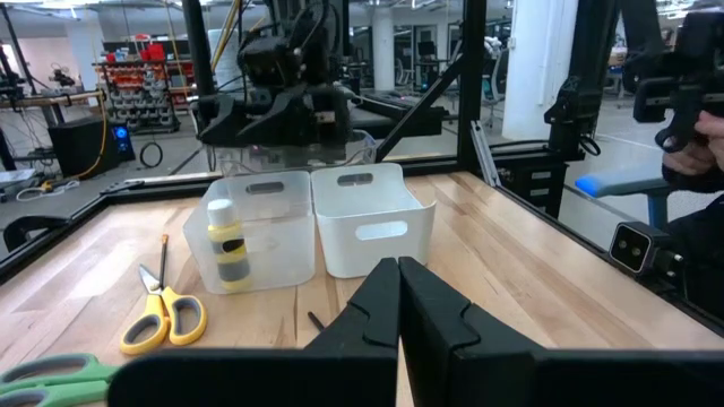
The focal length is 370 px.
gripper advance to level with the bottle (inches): 9.9
